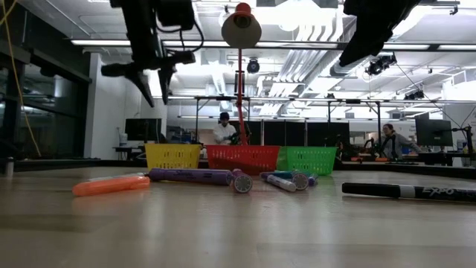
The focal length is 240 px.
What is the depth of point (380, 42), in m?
0.514
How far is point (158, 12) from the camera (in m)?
0.478
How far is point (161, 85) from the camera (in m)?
0.483
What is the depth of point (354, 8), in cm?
48.1
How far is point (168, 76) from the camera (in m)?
0.506
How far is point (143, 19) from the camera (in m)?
0.457
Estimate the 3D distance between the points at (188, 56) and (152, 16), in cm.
10.8
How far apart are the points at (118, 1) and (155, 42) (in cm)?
9.6
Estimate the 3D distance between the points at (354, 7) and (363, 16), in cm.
3.5
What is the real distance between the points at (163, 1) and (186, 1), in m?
0.043
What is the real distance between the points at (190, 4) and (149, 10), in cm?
7.9
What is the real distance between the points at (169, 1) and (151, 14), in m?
0.044
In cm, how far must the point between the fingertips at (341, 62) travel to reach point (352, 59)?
2.9
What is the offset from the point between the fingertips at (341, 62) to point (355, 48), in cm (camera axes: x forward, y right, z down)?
-3.4, 1.4, -1.5
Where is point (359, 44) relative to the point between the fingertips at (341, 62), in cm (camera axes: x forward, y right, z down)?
-3.8, 1.9, -2.2
